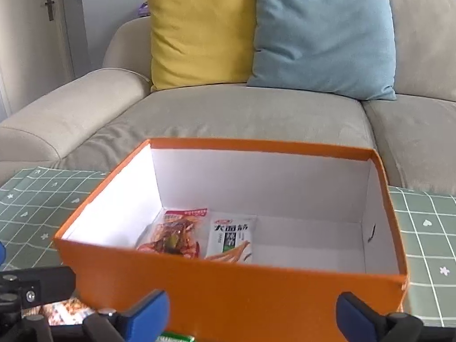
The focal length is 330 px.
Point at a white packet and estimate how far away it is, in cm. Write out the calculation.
Position in the image: (230, 236)
Edge pixels: (209, 236), (252, 240)
Apparent span = √((252 − 209)² + (240 − 236)²) = 43 px
Real span ≈ 5.4 cm
Distance = focal length × real span / apparent span = 330 × 5.4 / 43 = 41.4 cm
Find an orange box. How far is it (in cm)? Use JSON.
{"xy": [326, 233], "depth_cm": 42.1}
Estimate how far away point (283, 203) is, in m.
0.437
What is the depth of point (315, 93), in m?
0.881
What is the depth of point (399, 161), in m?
0.596
